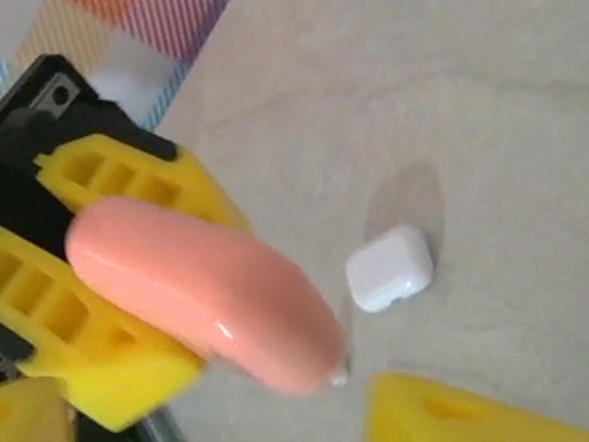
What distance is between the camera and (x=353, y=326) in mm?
498

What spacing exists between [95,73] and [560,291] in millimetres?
549

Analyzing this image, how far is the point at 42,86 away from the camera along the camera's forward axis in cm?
21.5

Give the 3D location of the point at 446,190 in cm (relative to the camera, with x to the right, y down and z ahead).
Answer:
(9.7, -2.1, 47.8)

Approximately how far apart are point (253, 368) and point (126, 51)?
0.70 m

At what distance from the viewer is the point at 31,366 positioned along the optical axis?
15.8 cm

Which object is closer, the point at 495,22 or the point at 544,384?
the point at 544,384

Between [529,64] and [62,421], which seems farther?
[529,64]

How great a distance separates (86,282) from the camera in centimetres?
15.2

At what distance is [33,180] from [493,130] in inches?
13.63

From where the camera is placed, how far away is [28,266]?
16.9 centimetres

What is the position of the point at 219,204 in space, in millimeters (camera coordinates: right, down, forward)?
(-18, -4, 172)

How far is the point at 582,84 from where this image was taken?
432 mm

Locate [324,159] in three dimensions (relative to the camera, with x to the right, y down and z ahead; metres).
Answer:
(0.023, -0.049, 0.569)

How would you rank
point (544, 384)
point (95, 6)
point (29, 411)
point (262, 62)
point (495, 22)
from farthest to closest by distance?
point (95, 6) > point (262, 62) > point (495, 22) > point (544, 384) > point (29, 411)

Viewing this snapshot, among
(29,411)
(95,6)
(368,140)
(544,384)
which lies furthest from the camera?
(95,6)

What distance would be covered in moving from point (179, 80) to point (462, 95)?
426 millimetres

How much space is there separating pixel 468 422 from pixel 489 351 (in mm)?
359

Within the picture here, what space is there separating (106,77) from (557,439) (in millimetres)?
762

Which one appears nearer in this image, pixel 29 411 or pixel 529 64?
pixel 29 411

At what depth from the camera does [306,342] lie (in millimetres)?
134

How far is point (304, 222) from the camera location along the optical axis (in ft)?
1.84

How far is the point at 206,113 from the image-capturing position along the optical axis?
0.71 meters
